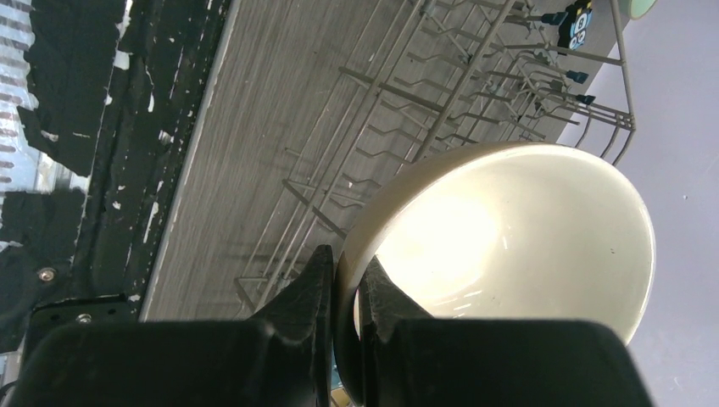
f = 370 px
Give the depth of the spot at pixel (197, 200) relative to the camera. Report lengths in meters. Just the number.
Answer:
0.338
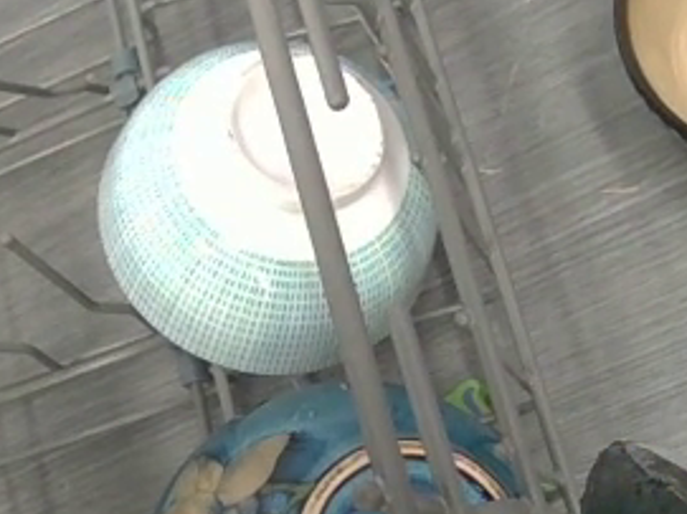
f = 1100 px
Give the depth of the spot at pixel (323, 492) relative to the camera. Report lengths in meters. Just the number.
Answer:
0.263
